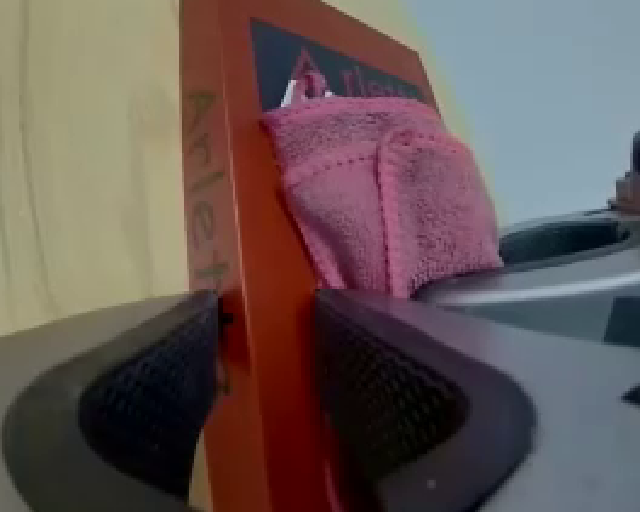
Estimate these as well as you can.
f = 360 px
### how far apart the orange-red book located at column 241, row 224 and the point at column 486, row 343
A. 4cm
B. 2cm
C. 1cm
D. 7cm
D

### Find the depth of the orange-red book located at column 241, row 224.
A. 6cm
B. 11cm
B

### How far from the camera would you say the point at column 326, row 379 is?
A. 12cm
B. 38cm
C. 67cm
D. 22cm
A

